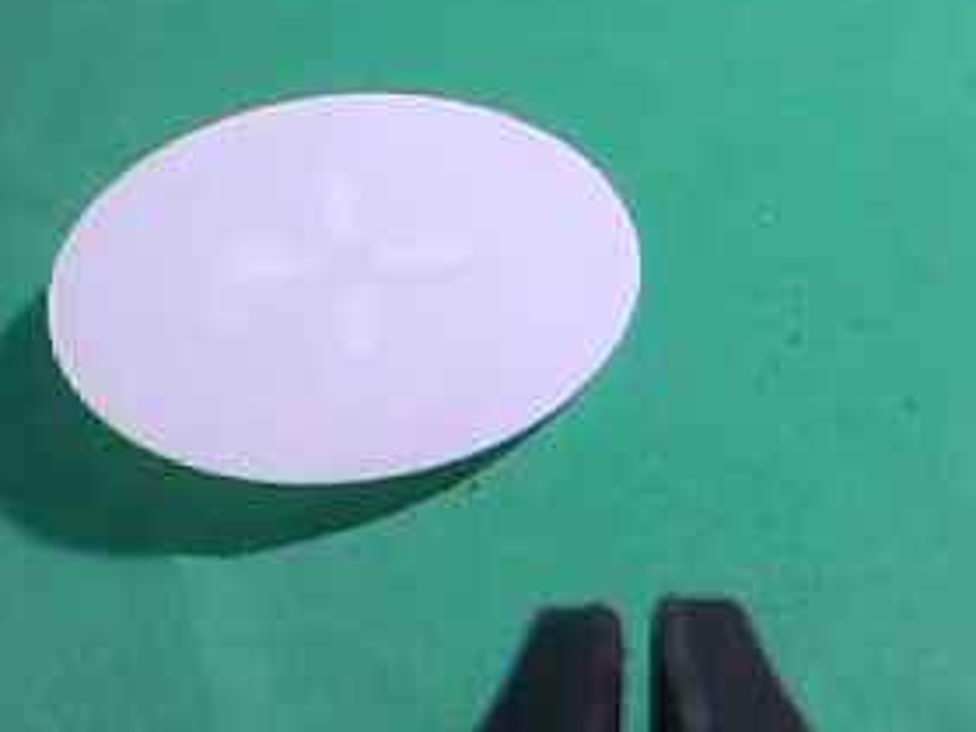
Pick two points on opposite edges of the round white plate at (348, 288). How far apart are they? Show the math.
Real span ≈ 12.1 cm
Edges: (50, 290), (638, 290)
Apparent span = 638 - 50 = 588 px
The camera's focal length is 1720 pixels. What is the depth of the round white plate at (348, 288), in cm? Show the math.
Distance from the camera = focal length × real span / apparent span = 1720 × 12.1 / 588 = 35.4 cm
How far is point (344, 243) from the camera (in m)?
0.362
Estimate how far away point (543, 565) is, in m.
0.295
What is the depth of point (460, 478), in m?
0.314
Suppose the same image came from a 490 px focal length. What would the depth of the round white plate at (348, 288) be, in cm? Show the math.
Distance from the camera = focal length × real span / apparent span = 490 × 12.1 / 588 = 10.1 cm
